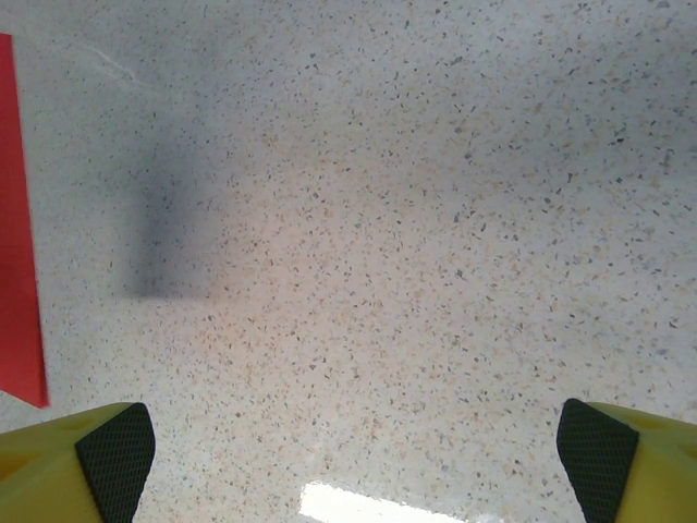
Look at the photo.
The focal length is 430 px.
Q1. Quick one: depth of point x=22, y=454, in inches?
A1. 2.7 in

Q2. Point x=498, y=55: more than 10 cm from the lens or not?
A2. yes

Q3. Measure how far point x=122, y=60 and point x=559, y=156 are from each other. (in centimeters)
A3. 41.8 cm

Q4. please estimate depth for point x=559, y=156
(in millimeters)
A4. 221 mm

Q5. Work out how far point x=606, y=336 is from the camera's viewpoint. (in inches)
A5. 7.9 in

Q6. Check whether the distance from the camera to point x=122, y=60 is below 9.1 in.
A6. no

